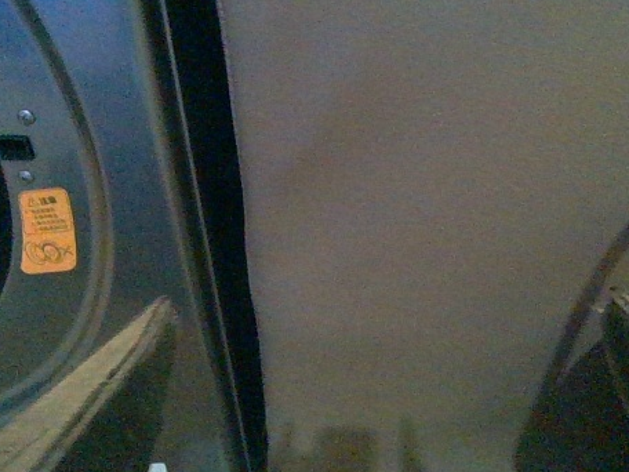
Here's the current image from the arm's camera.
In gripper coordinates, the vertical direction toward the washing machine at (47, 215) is down.
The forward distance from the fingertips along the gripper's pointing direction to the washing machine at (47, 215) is 19.0 cm.
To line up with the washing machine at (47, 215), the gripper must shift left.
